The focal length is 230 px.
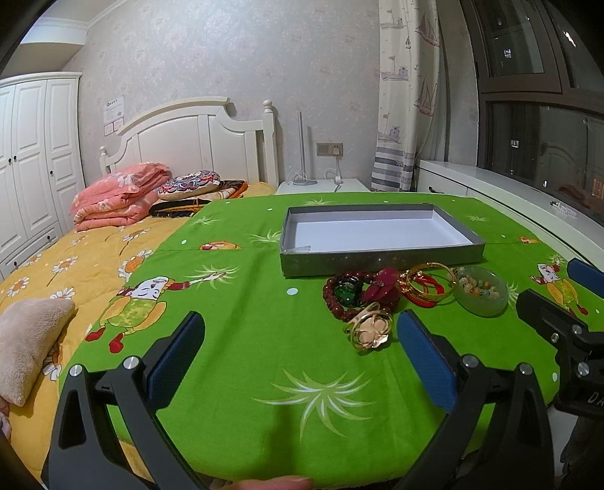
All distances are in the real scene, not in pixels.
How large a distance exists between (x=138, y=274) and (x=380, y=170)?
1.242 m

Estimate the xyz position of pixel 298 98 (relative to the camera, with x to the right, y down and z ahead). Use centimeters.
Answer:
(-2.0, -97.5, 129.2)

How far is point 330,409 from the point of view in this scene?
0.447ft

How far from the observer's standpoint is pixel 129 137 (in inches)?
51.93

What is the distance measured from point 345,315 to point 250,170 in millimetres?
1455

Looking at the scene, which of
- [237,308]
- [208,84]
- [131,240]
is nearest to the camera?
[237,308]

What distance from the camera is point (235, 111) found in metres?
1.334

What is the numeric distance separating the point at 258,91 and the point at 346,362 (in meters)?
1.607

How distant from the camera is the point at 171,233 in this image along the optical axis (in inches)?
34.80

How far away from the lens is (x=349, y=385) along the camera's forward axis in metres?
0.153

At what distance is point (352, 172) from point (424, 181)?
655mm

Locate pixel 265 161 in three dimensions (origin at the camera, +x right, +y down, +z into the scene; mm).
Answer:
(-236, -576, 1466)

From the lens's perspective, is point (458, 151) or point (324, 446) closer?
point (324, 446)

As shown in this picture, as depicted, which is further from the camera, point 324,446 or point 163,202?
point 163,202

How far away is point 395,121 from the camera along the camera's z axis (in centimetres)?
106.0

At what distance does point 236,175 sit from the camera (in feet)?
4.929

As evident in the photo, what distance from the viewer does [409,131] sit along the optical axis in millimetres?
894
